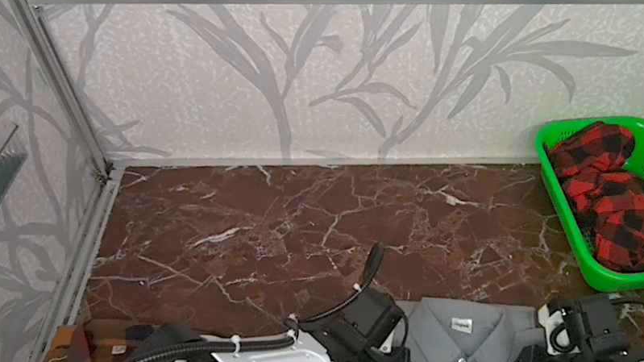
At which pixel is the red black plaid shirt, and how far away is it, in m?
(628, 226), 1.067 m
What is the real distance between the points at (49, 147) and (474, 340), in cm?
84.3
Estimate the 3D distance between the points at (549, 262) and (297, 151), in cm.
56.3
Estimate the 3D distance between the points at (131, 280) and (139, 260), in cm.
4.3
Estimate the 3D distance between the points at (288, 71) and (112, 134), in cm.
40.3
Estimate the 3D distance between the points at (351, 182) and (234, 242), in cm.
26.8
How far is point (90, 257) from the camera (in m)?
1.123
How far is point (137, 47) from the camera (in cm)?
107.0
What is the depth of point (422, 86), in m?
1.153
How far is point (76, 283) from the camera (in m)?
1.091
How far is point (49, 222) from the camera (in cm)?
111.1
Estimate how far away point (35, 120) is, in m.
1.053
